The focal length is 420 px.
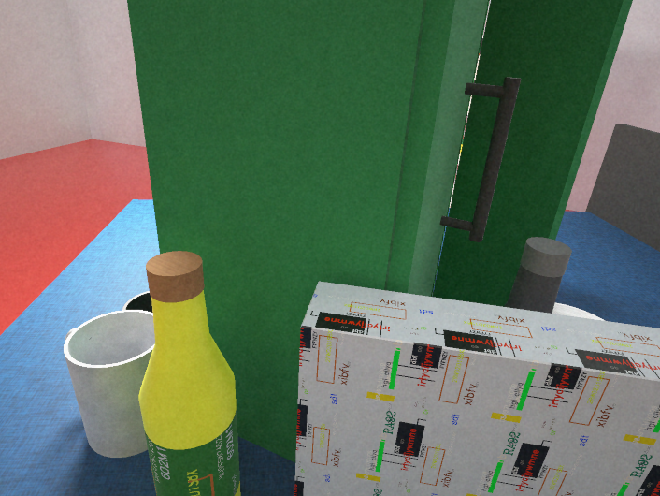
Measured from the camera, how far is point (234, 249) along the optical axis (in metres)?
0.317

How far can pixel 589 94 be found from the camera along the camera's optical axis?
0.342 meters

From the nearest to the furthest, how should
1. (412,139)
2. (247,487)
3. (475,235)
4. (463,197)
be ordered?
(412,139) → (475,235) → (247,487) → (463,197)

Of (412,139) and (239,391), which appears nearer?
(412,139)

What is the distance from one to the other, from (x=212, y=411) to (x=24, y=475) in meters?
0.232

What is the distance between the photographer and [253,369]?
14.20 inches

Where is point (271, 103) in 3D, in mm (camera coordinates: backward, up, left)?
(-257, 89, 36)

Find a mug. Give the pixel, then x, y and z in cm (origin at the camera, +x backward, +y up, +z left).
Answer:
(111, 383), at (-34.5, -11.0, 17.8)

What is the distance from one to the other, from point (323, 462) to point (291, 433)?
10.5 cm

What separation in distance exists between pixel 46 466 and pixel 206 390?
230mm

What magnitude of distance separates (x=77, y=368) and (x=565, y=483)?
0.358 metres

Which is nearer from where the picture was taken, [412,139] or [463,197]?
[412,139]

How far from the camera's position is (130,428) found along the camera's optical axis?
1.217 ft

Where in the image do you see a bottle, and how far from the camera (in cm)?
(189, 401), 25.3 cm

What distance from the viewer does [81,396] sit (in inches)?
14.00

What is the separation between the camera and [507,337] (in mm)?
232

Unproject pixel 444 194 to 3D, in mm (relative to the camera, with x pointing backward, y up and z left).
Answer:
(-326, 42, -91)

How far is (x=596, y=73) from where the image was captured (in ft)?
1.096

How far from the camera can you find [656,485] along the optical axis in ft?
0.775
